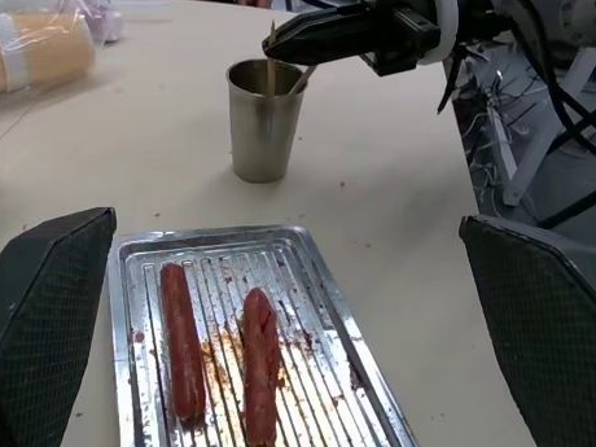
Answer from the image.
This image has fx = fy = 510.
Which is further into the scene, the point at (508, 347) or the point at (215, 294)? the point at (215, 294)
What's the depth of the point at (176, 363) in this frame, in centimetres? 26.6cm
How much farther from the viewer is the point at (416, 231) than the point at (579, 430), in centimetres? 30.4cm
How far back from the lens is the point at (515, 244), in centimetres? 8.7cm
What's the depth of the point at (293, 272) in this frame, in centimetres? 33.0cm
